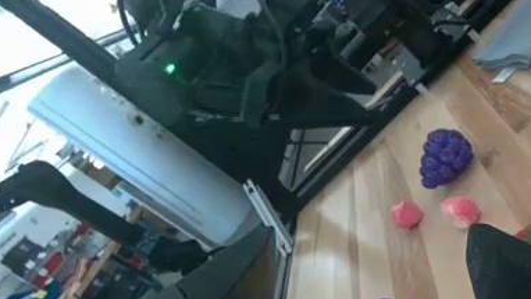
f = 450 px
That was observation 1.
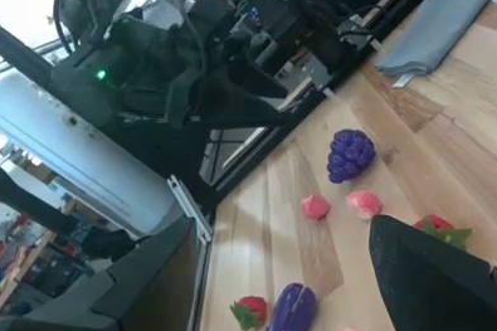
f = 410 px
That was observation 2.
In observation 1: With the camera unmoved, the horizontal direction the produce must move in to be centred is left.
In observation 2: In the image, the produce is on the right.
